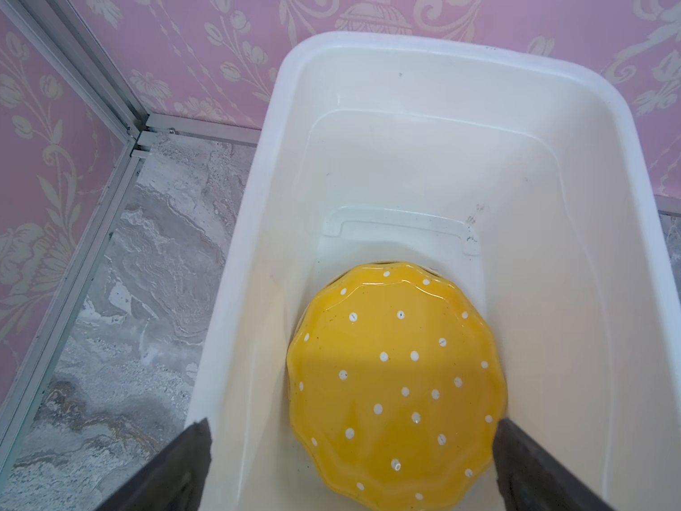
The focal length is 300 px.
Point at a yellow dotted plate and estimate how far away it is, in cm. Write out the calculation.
Pixel: (394, 392)
Edges: (289, 399), (506, 382)
Apparent size = sqrt((506 - 289)^2 + (399 - 382)^2) = 218 px
Actual size ≈ 16.7 cm
Depth = focal length * actual size / apparent size = 300 * 16.7 / 218 = 23.0 cm
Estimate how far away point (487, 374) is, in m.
0.235
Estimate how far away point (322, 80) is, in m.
0.212
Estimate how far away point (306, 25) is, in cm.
28.6
